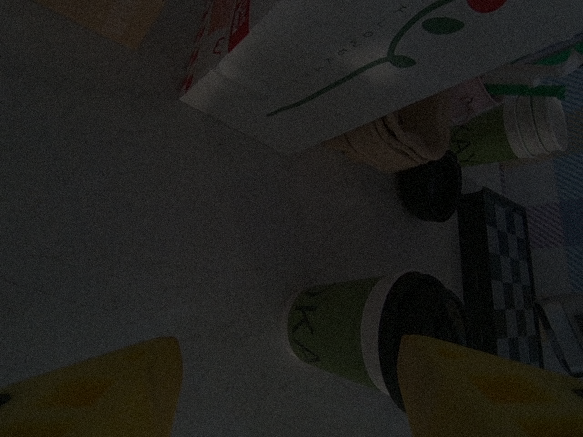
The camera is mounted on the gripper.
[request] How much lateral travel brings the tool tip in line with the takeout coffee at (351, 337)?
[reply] 1.6 in right
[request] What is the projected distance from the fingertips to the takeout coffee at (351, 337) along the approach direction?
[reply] 4.2 in
